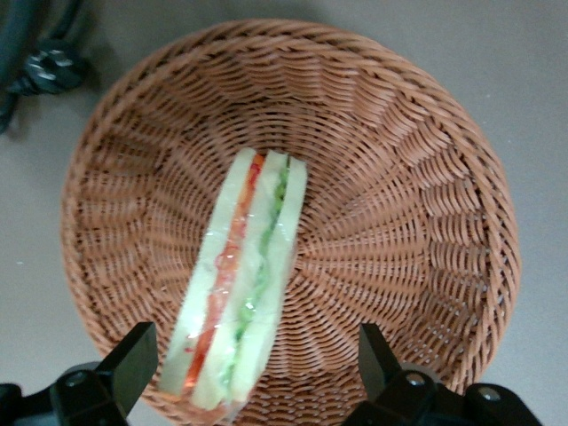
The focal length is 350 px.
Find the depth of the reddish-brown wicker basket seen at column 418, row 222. Its depth is about 9.2 in.
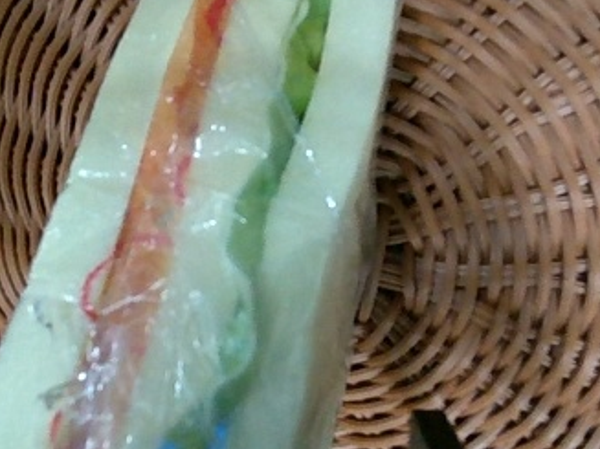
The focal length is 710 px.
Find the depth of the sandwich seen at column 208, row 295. Its depth is about 4.1 in.
